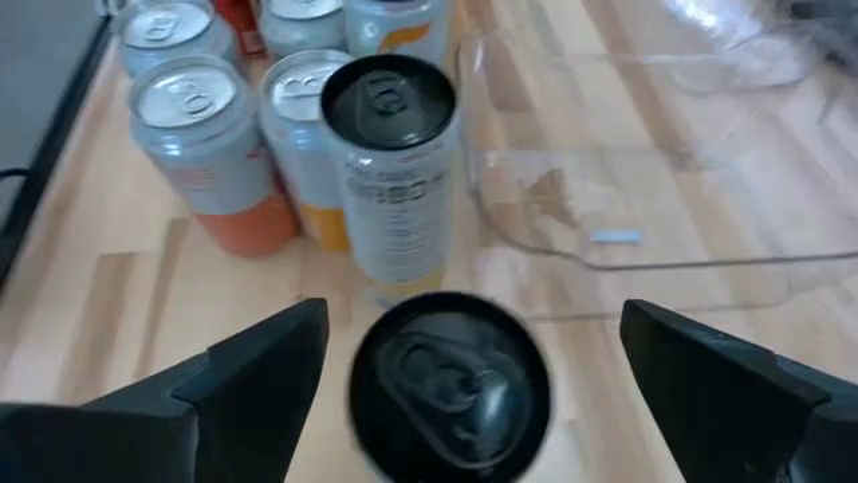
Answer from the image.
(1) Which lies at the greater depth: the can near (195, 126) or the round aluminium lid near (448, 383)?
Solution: can
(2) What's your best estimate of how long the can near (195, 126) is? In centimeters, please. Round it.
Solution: 12
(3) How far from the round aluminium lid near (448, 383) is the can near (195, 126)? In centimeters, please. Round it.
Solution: 18
